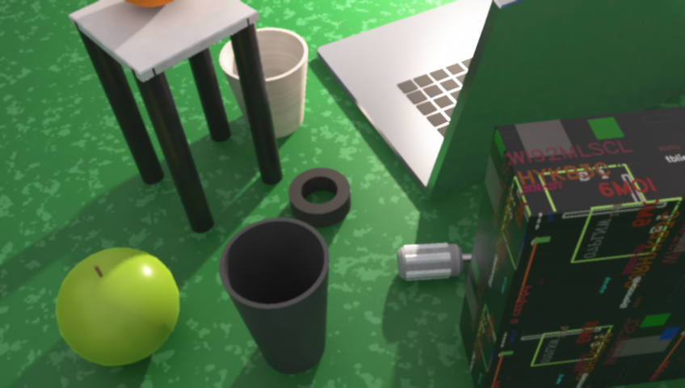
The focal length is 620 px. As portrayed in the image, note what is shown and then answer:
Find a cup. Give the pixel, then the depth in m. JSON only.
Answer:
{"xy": [279, 276], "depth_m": 0.440}

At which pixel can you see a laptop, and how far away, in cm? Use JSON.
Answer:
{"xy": [503, 74], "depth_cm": 41.3}

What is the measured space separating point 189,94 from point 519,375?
1.452ft

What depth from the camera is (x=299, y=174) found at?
1.893 ft

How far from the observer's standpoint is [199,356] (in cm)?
46.0

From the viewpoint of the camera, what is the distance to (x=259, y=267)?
1.394ft

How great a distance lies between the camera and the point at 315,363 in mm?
449

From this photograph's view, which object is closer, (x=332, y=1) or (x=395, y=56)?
(x=395, y=56)

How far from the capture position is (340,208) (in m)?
0.525

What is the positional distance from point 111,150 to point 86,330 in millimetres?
250

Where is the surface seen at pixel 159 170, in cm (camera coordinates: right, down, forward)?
(-16.9, -2.2, 57.4)

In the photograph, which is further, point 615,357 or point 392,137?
point 392,137

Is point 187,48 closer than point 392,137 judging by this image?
Yes

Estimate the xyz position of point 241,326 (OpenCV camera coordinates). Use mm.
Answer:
(-77, 101, 475)

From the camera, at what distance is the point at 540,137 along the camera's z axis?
1.001 ft

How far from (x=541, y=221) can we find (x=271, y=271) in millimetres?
213

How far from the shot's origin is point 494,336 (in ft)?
1.179

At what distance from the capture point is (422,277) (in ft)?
1.588

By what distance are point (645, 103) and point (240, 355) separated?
0.440 meters
